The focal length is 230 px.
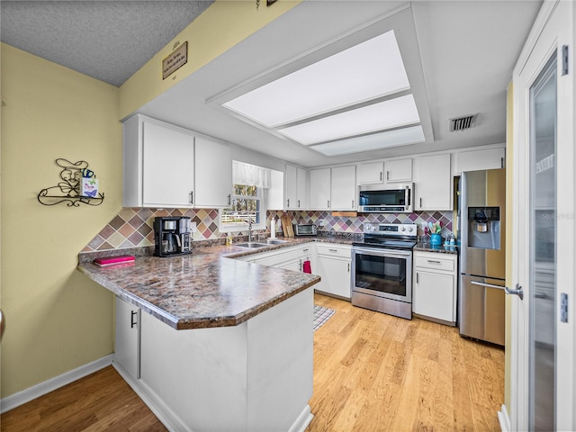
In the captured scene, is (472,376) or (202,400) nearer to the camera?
(202,400)

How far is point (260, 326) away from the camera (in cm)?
110

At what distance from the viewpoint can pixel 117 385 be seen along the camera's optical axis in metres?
1.79

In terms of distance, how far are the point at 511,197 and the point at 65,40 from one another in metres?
2.92

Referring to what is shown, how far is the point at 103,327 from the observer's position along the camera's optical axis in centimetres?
202

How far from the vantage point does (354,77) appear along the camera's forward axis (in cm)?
140

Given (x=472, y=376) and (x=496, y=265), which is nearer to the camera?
(x=472, y=376)

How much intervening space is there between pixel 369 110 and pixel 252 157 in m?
1.69

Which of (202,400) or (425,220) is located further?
(425,220)

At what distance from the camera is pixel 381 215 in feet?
12.1

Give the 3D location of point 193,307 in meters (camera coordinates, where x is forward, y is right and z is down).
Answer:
(1.00, -0.40, 0.39)

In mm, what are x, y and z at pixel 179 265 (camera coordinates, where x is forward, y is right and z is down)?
(1817, -845, 389)

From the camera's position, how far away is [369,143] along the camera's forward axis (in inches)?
106

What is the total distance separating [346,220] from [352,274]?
3.53ft

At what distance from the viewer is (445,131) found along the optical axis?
2.33m

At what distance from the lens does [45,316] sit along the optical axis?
68.2 inches

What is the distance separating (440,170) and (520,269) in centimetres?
218

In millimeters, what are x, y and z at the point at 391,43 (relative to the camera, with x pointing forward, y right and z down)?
(1137, 506, -840)

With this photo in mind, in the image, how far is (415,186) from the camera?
10.5 feet

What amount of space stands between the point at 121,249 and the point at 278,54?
202 centimetres

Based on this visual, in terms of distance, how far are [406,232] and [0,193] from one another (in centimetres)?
409

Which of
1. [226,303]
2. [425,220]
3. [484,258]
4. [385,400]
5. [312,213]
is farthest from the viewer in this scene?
[312,213]

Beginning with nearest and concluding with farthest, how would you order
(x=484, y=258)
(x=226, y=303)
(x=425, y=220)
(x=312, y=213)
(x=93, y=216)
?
1. (x=226, y=303)
2. (x=93, y=216)
3. (x=484, y=258)
4. (x=425, y=220)
5. (x=312, y=213)
